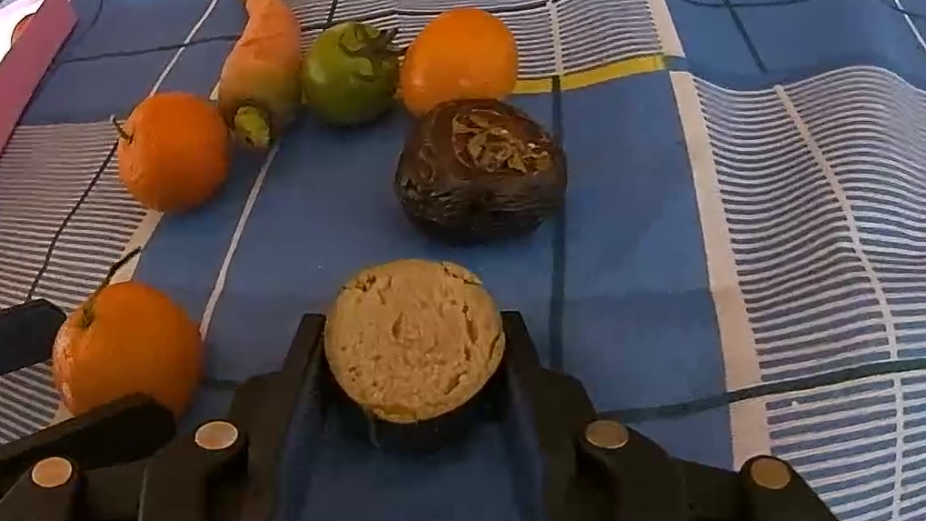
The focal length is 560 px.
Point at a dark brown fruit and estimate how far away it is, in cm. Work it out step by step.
Position in the image: (477, 174)
Endpoints: (395, 174), (565, 165)
Size in the image = sqrt((565 - 395)^2 + (174 - 165)^2) = 170 px
Physical size ≈ 4.2 cm
Distance from the camera = focal length * physical size / size in the image = 560 * 4.2 / 170 = 13.8 cm
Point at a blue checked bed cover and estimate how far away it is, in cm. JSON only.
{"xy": [851, 235], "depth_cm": 10.8}
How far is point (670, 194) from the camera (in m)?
0.137
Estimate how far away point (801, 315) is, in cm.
10.1
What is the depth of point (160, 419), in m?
0.102
